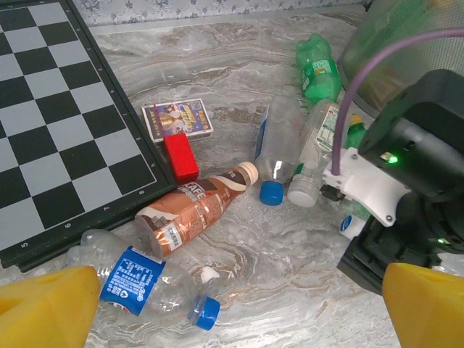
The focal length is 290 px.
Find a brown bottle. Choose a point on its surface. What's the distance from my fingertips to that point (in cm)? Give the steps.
Where the fingertips would meet: at (239, 281), depth: about 9.3 cm
Brown bottle: at (192, 210), depth: about 30.6 cm
Forward = object depth - fingertip depth = 30.6 - 9.3 = 21.3 cm
Right of the fingertips: about -4.8 cm
Down from the fingertips: about 0.4 cm
Total distance = sqrt(forward^2 + right^2 + down^2) = sqrt(21.3^2 + (-4.8)^2 + 0.4^2) = 21.8 cm
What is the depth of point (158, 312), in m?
0.27
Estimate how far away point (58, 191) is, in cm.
29.9
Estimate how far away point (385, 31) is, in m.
0.43
